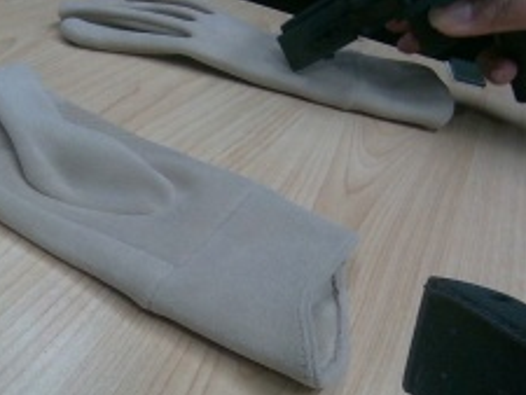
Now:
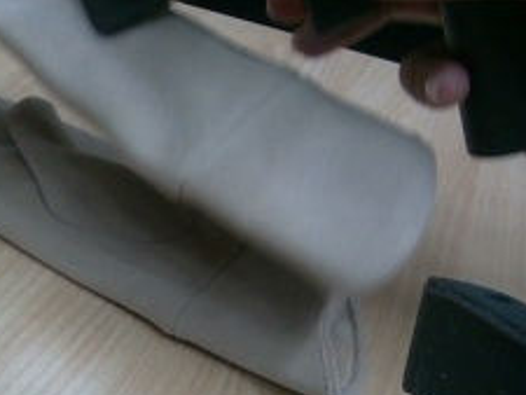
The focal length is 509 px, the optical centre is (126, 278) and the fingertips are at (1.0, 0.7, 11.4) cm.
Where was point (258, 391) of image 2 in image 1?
[236, 369]
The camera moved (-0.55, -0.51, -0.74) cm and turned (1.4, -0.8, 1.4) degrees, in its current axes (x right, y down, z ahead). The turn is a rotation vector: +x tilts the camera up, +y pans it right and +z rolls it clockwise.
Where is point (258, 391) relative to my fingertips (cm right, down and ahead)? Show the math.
In image 1: (236, 369)
Lens distortion: small
With the camera's turn undone = (236, 369) rotated by (-1.4, 0.8, -1.4) degrees = (246, 379)
Parallax in x = 246 - 258 = -12 px
Pixels from centre = 246 - 126 = 120 px
Depth = (focal length * move right - pixels from centre * move ahead) / parallax = (509 * (-0.55) - 120 * (-0.74)) / (-12) = (-279.95 - (-88.8)) / (-12) = -191.15 / (-12) = 15.9 cm
Right of the camera = (x - centre x) * depth / focal length = (258 - 126) * 15.9 / 509 = 4.1 cm
Down from the camera = (y - centre y) * depth / focal length = (391 - 278) * 15.9 / 509 = 3.5 cm
From the fingertips = (right, down, depth) - fingertips = (4.1, 3.5, 15.9) - (1.0, 0.7, 11.4) = (3.1, 2.8, 4.5) cm
Between the fingers? no
